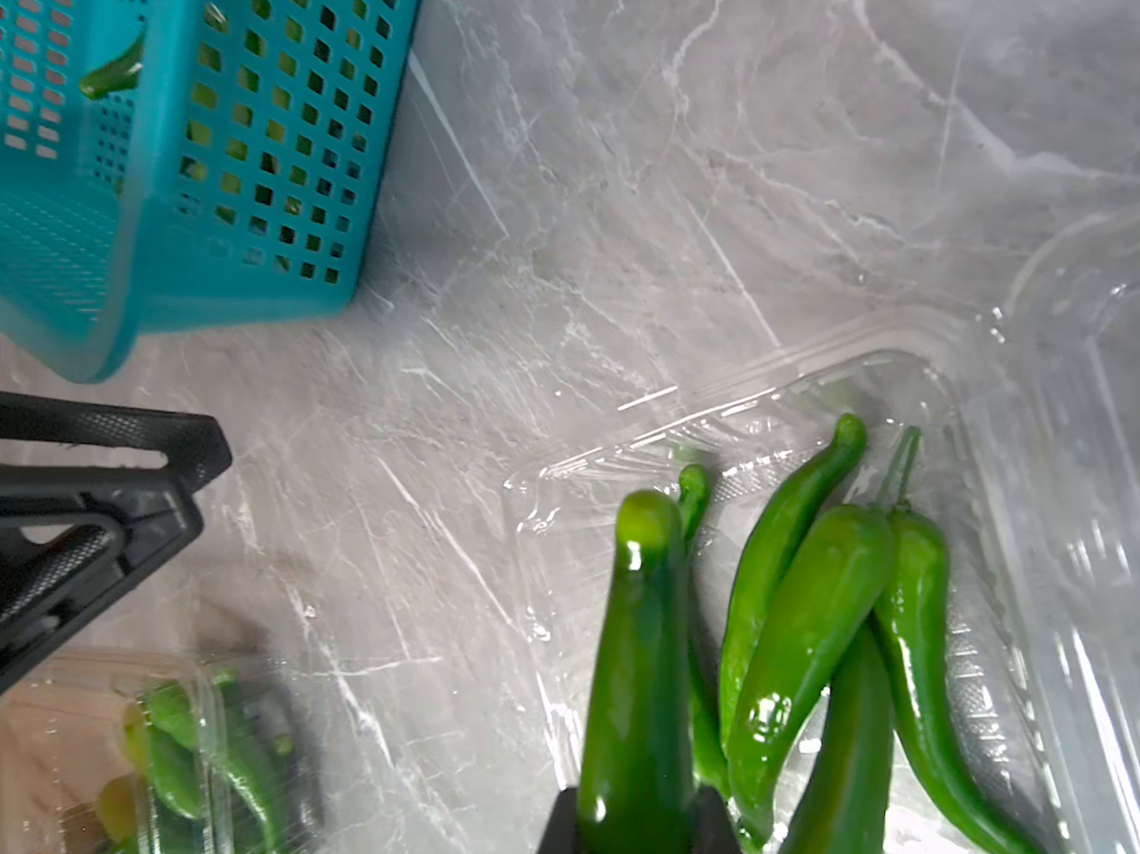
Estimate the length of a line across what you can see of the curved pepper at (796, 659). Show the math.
True span: about 8.7 cm
Edges: (734, 794), (867, 509)
Span in the image = sqrt((867 - 734)^2 + (794 - 509)^2) = 315 px
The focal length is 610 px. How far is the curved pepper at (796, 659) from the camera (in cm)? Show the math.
Distance = focal length * true span / span in the image = 610 * 8.7 / 315 = 16.8 cm
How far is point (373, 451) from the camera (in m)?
0.29
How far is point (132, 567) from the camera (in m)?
0.13
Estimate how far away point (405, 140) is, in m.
0.27
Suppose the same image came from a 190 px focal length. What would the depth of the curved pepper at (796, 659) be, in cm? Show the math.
Distance = focal length * true span / span in the image = 190 * 8.7 / 315 = 5.2 cm
